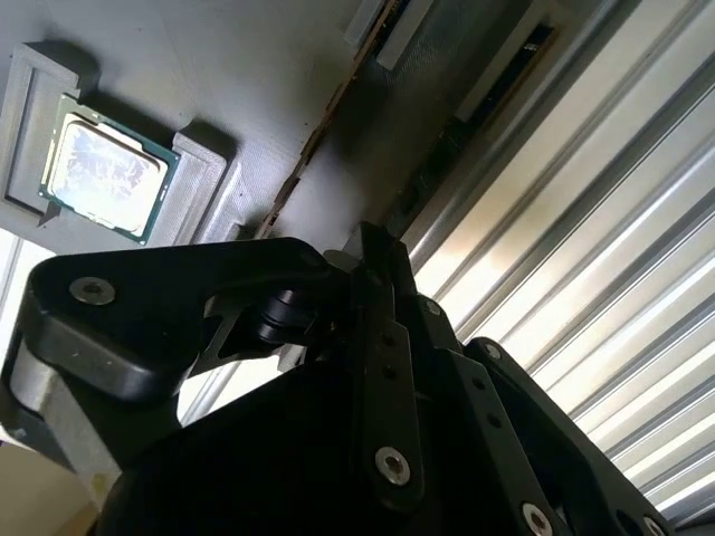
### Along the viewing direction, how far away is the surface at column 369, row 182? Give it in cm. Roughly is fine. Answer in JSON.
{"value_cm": 15}

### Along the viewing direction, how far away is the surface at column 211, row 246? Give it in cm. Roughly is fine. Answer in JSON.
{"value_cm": 10}

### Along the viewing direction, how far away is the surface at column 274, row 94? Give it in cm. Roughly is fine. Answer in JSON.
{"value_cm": 14}

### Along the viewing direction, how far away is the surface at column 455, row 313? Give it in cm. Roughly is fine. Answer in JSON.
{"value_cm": 19}

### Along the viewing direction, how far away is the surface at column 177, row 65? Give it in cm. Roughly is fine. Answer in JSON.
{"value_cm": 13}

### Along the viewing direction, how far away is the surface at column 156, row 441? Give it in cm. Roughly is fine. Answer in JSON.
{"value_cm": 6}

